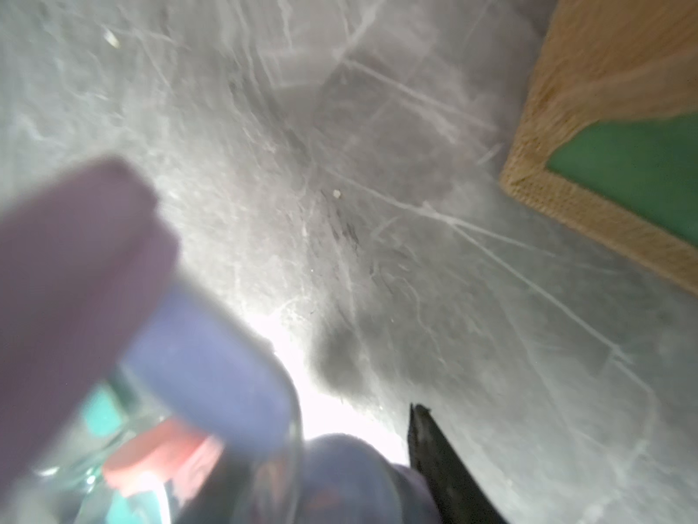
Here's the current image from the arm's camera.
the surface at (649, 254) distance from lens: 12 centimetres
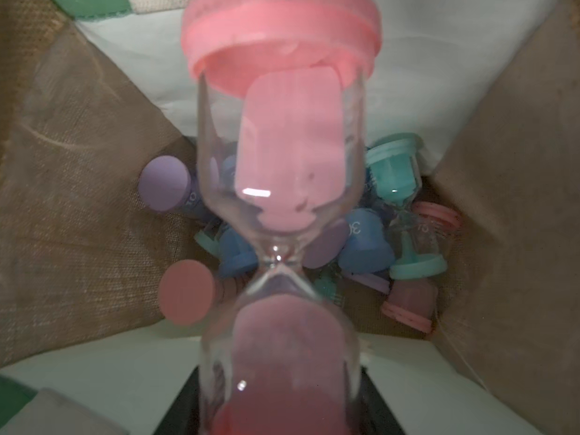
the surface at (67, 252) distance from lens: 17 centimetres
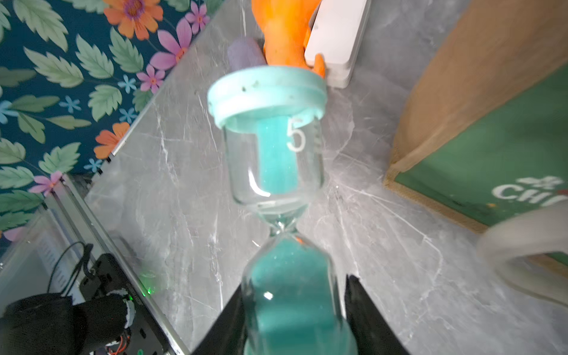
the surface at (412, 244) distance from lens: 25 centimetres
